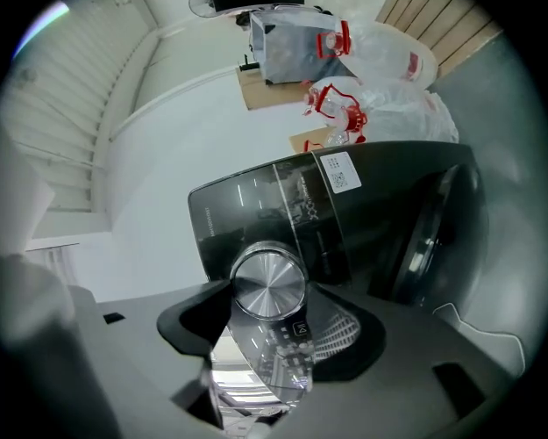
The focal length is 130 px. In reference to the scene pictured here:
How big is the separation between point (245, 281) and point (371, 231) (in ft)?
0.390

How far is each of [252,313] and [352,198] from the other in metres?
0.131

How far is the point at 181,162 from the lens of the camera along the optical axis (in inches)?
34.63

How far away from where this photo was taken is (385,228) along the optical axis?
0.108m

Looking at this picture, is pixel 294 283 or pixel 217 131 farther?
pixel 217 131

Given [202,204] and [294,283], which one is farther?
[202,204]

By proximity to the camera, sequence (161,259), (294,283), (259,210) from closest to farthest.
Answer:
(294,283), (259,210), (161,259)

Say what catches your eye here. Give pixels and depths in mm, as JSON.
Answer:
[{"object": "brushed-metal dial", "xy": [269, 284], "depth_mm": 92}]

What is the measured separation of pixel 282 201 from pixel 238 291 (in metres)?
0.081

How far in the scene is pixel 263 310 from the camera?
91 millimetres

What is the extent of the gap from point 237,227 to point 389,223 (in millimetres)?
148

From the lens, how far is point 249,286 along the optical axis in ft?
0.305

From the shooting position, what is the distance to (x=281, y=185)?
0.112 m

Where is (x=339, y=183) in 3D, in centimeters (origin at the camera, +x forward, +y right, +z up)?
(11.9, 6.4, 3.5)

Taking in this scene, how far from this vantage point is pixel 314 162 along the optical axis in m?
0.118

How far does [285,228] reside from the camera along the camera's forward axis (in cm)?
10.9

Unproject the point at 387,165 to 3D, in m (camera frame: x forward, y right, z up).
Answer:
(0.131, 0.143, 0.068)

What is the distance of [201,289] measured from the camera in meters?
0.069
